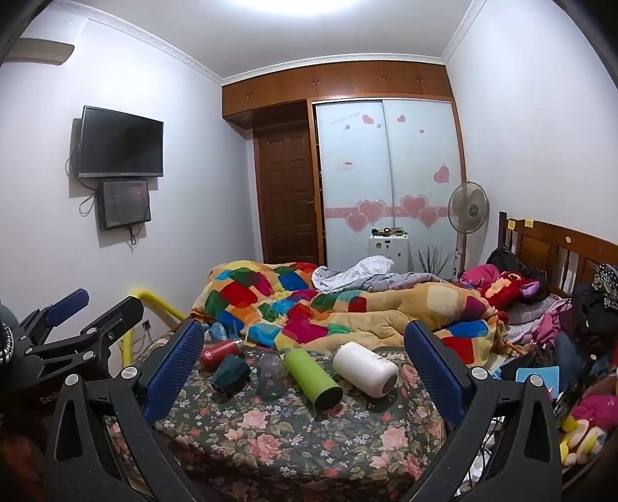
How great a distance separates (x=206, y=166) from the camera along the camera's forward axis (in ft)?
6.93

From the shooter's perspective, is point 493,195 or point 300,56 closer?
point 493,195

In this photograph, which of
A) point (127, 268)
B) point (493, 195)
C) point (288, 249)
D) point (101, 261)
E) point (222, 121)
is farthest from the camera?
point (288, 249)

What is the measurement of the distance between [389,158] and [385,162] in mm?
63

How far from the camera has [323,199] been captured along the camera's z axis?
234.3cm

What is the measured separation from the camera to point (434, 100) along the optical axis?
5.827 feet

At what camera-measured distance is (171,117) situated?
152.3 cm

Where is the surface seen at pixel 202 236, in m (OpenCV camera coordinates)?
(-0.924, -0.176, 2.111)

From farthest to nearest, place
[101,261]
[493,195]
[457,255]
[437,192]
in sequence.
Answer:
[437,192] > [457,255] > [493,195] > [101,261]

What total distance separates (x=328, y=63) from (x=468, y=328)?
260.9cm

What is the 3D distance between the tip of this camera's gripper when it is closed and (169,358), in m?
0.07

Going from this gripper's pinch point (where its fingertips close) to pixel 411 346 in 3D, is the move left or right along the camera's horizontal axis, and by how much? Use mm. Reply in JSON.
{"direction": "right", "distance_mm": 56}

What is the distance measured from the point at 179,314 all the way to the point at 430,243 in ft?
7.65

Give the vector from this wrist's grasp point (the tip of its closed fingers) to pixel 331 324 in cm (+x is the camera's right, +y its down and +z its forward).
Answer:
(11.7, 23.0, 76.0)

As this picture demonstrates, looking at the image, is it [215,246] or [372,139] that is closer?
[372,139]

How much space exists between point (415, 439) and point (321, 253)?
7.107 ft

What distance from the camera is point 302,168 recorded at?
9.437 feet

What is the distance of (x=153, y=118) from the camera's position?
1.33m

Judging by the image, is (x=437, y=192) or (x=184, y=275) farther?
(x=437, y=192)

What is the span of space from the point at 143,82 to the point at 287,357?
198.4cm

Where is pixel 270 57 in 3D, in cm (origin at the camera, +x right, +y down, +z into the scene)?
(-32.1, -203.6, 182.0)

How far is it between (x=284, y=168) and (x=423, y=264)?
203.4 cm

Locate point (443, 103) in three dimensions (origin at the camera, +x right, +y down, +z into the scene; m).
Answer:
(1.463, -1.562, 1.757)

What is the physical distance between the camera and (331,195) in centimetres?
231.3

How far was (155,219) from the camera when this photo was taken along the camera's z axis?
4.905 ft

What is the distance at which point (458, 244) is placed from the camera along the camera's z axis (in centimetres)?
181.2

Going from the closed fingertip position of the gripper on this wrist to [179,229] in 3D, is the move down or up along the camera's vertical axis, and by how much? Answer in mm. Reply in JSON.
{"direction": "up", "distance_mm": 247}
